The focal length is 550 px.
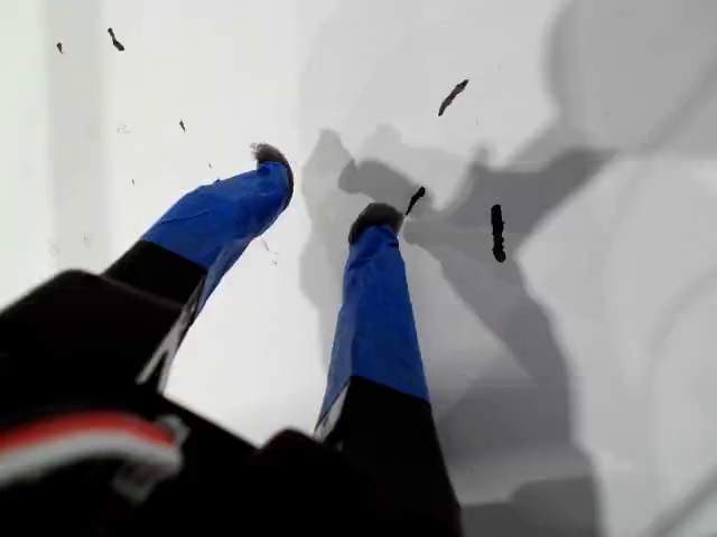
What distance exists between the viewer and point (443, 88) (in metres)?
0.16

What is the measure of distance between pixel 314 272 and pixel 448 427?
0.236 feet

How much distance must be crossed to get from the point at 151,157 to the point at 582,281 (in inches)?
6.22

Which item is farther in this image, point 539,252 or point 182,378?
point 182,378

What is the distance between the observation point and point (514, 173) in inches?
6.23

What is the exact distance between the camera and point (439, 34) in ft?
0.51

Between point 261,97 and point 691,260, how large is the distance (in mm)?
137

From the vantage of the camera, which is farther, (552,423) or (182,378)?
(182,378)

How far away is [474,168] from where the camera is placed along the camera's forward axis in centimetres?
16.3

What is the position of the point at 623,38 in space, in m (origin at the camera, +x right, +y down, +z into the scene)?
(0.065, -0.056, 0.135)

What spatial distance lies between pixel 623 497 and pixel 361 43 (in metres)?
0.16

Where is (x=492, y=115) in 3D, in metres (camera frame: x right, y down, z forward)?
(0.039, -0.043, 0.156)

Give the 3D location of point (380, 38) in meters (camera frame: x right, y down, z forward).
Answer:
(0.007, -0.068, 0.162)

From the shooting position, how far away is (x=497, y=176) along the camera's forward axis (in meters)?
0.16

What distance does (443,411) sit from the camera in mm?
190

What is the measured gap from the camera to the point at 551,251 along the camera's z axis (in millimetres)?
160

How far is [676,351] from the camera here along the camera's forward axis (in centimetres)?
15.3

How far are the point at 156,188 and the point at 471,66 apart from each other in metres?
0.13

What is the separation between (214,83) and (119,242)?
0.08 m

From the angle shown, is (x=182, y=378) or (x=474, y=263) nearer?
(x=474, y=263)

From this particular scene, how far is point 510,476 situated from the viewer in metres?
0.19
